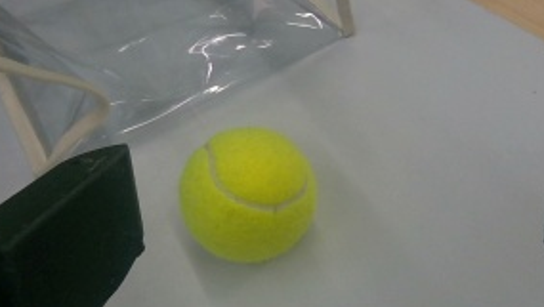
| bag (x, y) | [149, 31] |
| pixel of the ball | [249, 193] |
